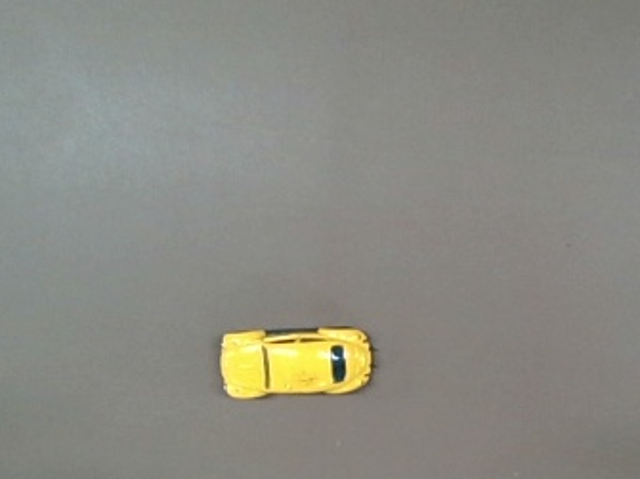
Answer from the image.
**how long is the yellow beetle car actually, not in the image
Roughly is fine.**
11 cm

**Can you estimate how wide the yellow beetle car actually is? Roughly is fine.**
4 cm

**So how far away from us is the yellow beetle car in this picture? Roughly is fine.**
50 cm

